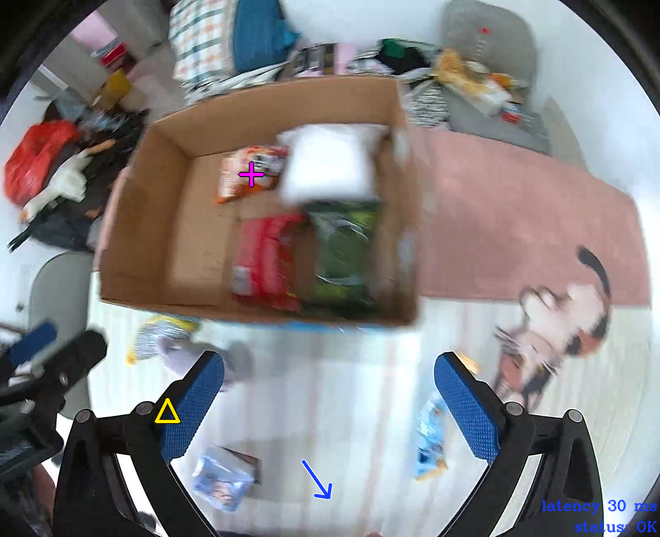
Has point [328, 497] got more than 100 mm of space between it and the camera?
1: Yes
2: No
1
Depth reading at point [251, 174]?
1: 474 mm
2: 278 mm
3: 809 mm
2
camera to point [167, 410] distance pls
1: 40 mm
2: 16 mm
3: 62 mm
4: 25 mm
3
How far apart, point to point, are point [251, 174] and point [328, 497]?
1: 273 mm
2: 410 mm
2
